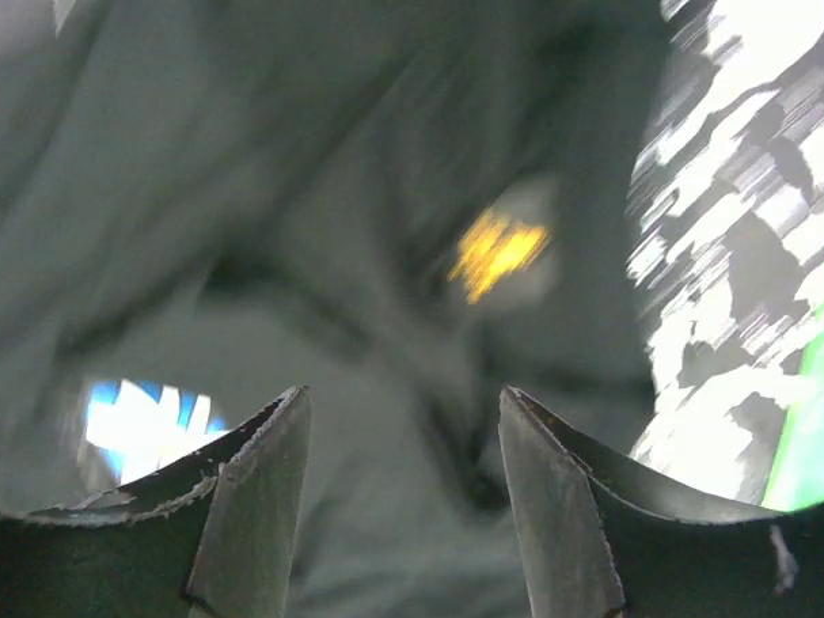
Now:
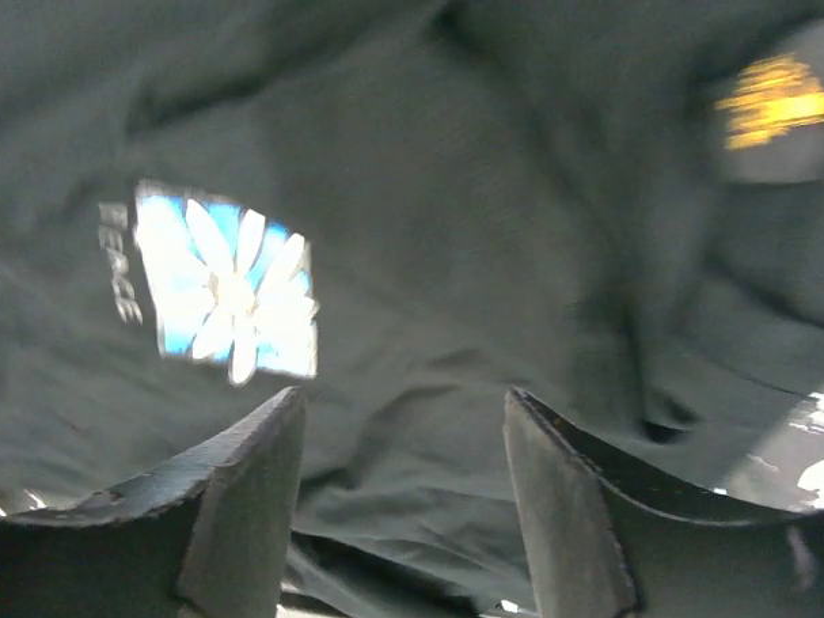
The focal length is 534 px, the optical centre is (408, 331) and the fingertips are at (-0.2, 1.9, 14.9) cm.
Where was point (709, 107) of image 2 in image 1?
[443, 281]
